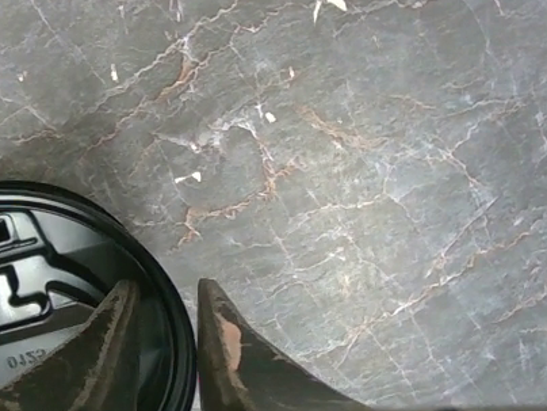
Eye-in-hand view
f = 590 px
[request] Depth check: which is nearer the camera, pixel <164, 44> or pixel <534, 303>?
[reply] pixel <164, 44>
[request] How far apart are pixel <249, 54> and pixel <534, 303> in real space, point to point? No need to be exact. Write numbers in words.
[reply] fourteen centimetres
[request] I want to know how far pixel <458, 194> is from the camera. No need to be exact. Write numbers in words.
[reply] twenty-two centimetres
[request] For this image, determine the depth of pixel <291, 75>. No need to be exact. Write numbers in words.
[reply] twenty centimetres
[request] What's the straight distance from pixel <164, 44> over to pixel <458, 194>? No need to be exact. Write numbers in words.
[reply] eleven centimetres
